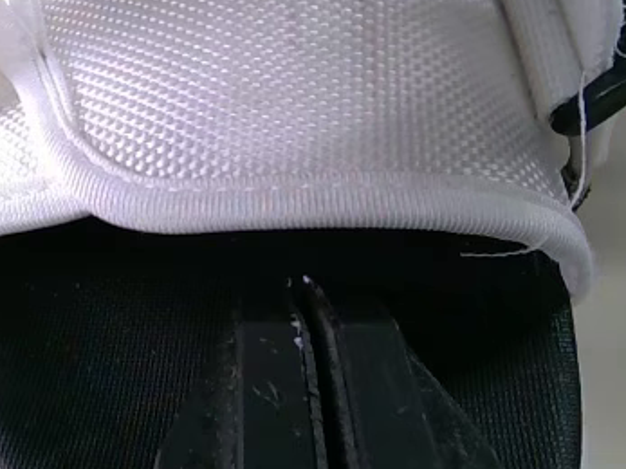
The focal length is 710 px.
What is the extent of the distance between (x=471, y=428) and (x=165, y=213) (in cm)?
4.2

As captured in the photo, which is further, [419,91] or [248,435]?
[419,91]

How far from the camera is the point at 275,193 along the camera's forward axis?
0.08 m

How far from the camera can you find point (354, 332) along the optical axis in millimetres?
71

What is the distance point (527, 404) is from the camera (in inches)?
3.82

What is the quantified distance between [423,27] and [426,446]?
0.191 feet

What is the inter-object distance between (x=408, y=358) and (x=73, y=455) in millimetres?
46

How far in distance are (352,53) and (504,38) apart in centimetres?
2.3

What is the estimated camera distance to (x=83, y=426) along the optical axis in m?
0.09

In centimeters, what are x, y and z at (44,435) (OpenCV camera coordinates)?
(-3.5, 2.7, 8.9)

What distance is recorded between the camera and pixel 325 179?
0.08 m

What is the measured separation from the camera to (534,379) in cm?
9.9

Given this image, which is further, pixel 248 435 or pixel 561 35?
pixel 561 35

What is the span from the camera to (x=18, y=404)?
0.09 meters

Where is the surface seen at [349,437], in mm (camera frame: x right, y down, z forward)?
(3, 17, 61)

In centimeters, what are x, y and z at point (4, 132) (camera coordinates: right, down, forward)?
(-4.6, -1.5, 10.2)

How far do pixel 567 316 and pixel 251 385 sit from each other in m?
0.06

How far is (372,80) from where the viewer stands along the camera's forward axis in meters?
0.09

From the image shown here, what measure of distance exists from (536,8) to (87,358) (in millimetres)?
77

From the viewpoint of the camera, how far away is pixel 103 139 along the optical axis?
0.09 meters

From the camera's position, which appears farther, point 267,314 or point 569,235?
point 569,235
